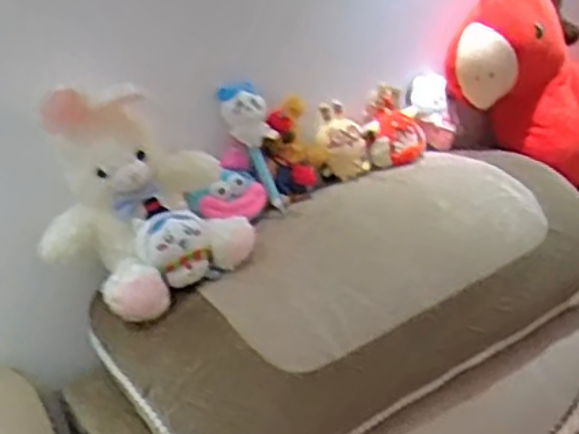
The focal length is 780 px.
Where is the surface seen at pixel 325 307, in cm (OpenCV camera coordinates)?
(4.6, 11.5, 97.4)

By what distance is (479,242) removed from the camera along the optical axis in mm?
1087

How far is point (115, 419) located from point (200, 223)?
0.276 metres

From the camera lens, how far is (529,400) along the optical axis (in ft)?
3.655

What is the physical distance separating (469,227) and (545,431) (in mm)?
332

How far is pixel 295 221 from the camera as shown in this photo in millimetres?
1108

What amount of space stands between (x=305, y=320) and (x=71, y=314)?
35.6 cm

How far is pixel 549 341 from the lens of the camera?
1.126m

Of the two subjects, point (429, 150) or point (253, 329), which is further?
point (429, 150)

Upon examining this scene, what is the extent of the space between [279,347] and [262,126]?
1.121ft

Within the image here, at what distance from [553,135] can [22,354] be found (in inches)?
35.48

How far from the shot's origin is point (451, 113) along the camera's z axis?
1307 millimetres

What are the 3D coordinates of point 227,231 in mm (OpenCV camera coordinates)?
(-78, 20, 1001)

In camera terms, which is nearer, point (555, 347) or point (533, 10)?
point (555, 347)

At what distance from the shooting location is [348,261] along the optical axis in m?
1.033

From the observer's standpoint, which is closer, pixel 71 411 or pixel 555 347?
pixel 71 411

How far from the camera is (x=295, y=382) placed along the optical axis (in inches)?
36.39

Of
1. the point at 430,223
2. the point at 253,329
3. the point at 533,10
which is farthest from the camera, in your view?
the point at 533,10

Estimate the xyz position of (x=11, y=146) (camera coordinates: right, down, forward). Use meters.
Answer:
(-0.322, -0.079, 0.951)

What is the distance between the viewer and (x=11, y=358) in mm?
1122

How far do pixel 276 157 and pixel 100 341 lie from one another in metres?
0.366

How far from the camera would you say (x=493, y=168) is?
1205 millimetres

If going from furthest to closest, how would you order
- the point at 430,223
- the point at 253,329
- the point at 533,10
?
the point at 533,10, the point at 430,223, the point at 253,329
